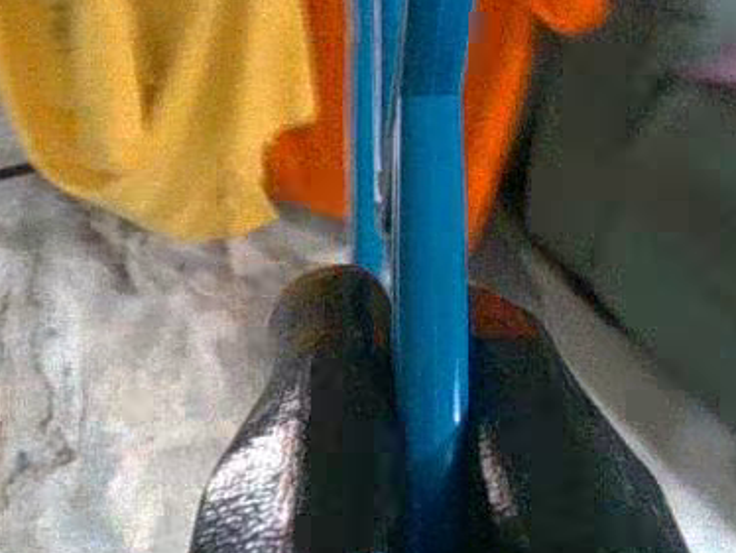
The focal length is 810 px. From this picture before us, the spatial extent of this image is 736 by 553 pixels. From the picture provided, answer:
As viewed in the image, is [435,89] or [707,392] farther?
[707,392]

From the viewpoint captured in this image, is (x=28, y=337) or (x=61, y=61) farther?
(x=28, y=337)

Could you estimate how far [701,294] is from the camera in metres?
0.96

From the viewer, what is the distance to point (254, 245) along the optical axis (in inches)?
45.05

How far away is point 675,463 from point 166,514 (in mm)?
644

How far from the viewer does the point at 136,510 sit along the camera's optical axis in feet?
2.75

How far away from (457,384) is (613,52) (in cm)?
98.6

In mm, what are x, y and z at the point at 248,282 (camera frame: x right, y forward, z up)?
(-163, 1091, -8)

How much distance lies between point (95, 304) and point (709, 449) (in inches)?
32.64

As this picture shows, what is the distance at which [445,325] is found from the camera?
0.07 m

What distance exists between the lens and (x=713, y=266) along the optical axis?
3.052 feet

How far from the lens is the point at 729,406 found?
100.3cm

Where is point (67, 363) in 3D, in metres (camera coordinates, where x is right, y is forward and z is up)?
(-0.357, 0.944, -0.103)

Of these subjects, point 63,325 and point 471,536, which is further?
point 63,325

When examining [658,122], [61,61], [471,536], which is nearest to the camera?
[471,536]

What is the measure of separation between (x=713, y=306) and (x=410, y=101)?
967mm

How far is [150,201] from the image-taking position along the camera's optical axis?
857mm

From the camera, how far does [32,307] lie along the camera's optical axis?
989 millimetres

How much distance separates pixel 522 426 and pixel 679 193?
0.94 metres

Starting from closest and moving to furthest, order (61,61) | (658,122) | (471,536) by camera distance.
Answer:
1. (471,536)
2. (61,61)
3. (658,122)

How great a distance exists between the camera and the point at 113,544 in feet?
2.66

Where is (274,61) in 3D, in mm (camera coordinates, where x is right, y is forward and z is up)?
(-92, 780, 211)

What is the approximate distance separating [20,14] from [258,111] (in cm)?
24.1
